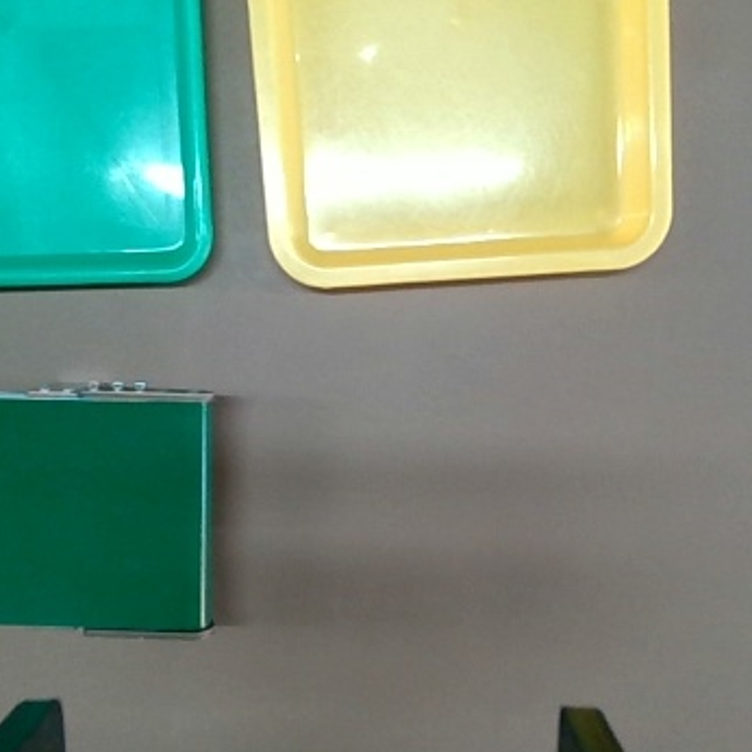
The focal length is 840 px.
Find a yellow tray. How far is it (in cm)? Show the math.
Position in the image: (464, 48)
Endpoints: (258, 92), (669, 85)
Size in pixels = sqrt((669 - 258)**2 + (92 - 85)**2) = 411 px
Real size ~ 26.6 cm
Depth = focal length * real size / size in pixels = 840 * 26.6 / 411 = 54.4 cm
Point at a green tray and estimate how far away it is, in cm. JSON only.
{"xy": [5, 42], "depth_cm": 55.4}
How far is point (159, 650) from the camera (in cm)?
61.5
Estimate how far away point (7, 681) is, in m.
0.618
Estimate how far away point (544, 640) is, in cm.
61.6
